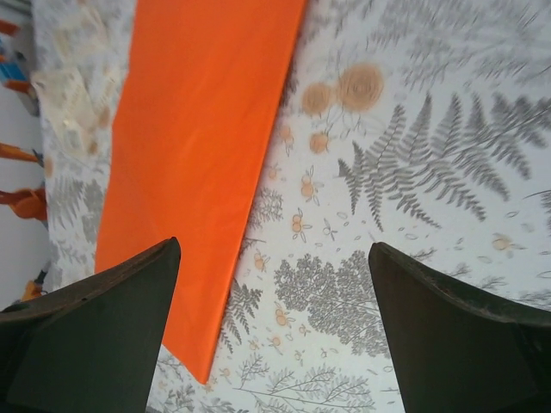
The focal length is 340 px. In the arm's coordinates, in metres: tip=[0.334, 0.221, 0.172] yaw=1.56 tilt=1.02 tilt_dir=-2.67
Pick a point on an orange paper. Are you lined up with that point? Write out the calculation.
Orange paper: at (209, 59)
Going straight down, the gripper lands at: (390, 228)
Gap right in the image ≈ -0.198 m
Gap up in the image ≈ 0.179 m
Image right, in the arm's axes = (cos(yaw), sin(yaw)) = (cos(1.56), sin(1.56)) = (0.011, 1.000)
Image up, in the arm's axes = (-sin(yaw), cos(yaw)) = (-1.000, 0.011)
Move = gap right · image right + gap up · image up = -0.198 · (0.011, 1.000) + 0.179 · (-1.000, 0.011) = (-0.181, -0.196) m
Target = tip + move = (0.334, 0.221) + (-0.181, -0.196) = (0.153, 0.025) m
Distance to move = √((-0.181)² + (-0.196)²) = 0.267 m
Lined up (within 0.02 m)? 0.267 ≥ 0.02, so no
